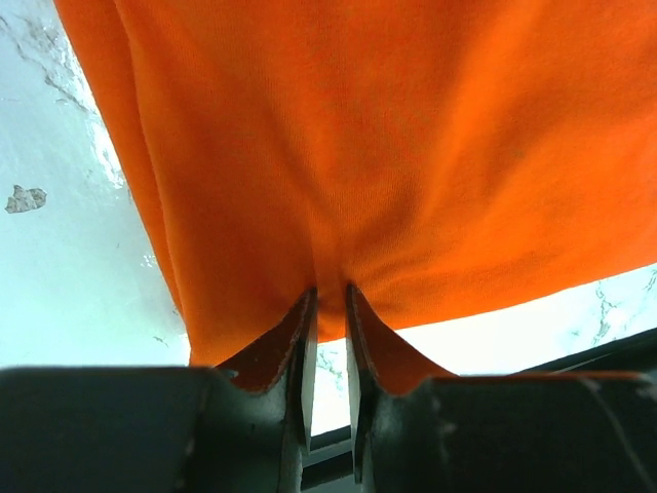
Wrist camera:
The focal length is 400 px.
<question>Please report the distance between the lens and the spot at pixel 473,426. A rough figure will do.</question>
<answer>The spot at pixel 473,426 lies at roughly 0.03 meters from the camera.</answer>
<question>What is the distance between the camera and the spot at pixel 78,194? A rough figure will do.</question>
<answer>Relative to the camera, the spot at pixel 78,194 sits at a depth of 0.11 meters.</answer>
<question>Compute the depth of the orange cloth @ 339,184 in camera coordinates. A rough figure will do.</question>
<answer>From the viewpoint of this photo, the orange cloth @ 339,184 is 0.13 meters away.</answer>
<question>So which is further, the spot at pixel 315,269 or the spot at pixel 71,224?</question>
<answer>Between the spot at pixel 315,269 and the spot at pixel 71,224, the more distant from the lens is the spot at pixel 315,269.</answer>
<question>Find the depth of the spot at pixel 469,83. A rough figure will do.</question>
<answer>The range from the camera to the spot at pixel 469,83 is 0.12 meters.</answer>
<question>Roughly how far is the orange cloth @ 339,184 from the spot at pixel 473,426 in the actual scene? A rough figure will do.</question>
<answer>As the crow flies, the orange cloth @ 339,184 to the spot at pixel 473,426 is 0.10 meters.</answer>
